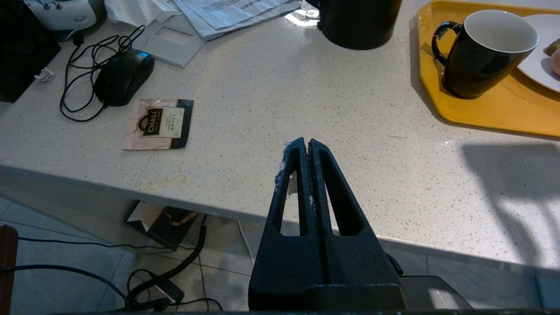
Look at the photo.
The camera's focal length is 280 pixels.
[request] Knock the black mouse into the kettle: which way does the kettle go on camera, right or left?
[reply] right
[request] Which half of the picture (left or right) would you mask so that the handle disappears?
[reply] right
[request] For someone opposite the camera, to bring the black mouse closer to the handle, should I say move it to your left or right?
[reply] left
